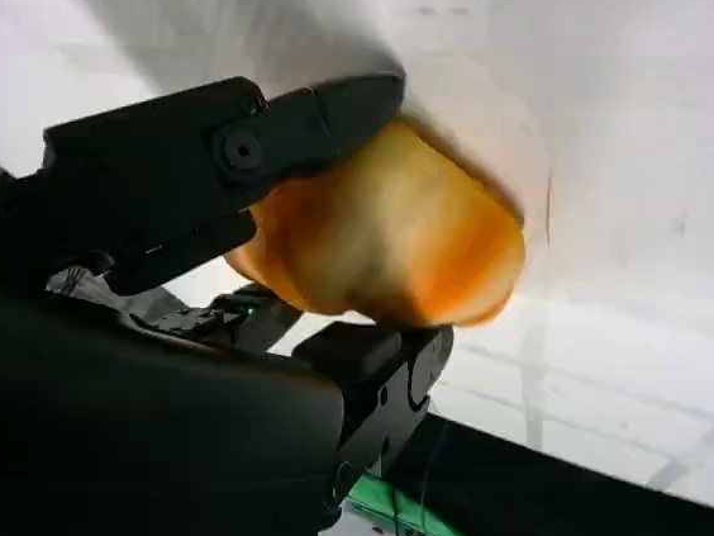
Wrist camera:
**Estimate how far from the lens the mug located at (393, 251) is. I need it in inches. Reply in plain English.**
I'd need a view that shows the mug, and this one doesn't.

